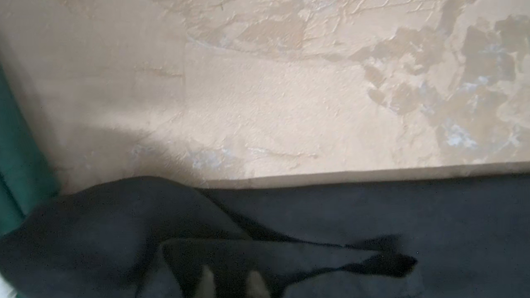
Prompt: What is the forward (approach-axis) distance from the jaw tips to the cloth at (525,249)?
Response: 0.073 m.

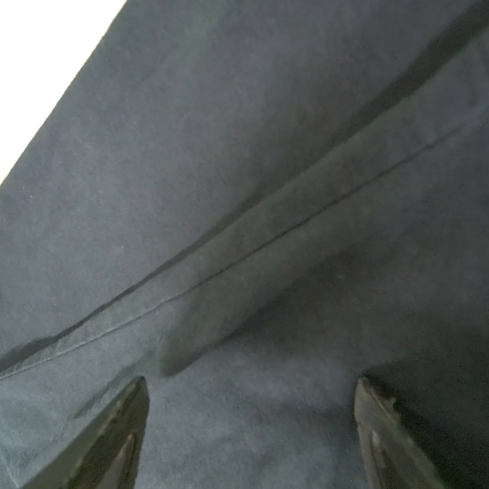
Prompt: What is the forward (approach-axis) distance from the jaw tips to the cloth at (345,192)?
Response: 0.025 m.

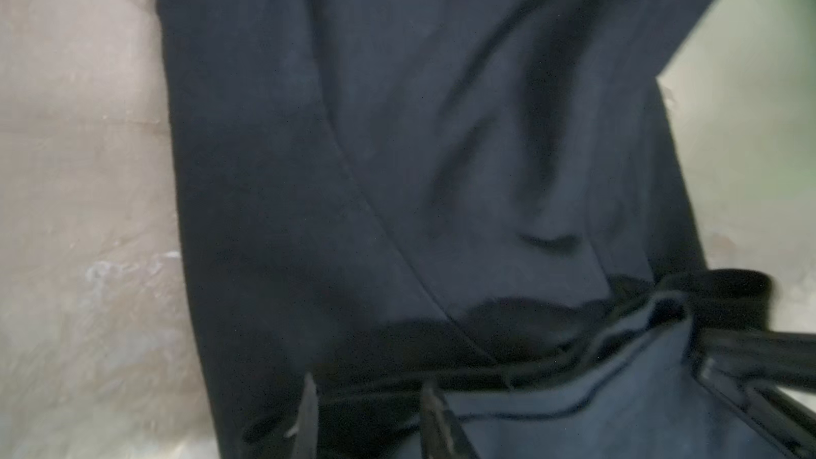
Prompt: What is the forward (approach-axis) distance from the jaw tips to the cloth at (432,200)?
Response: 0.057 m.

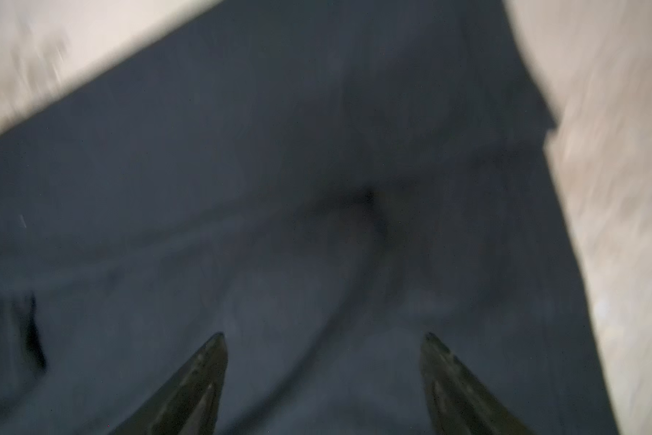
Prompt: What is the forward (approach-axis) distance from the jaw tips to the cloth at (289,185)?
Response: 0.092 m.

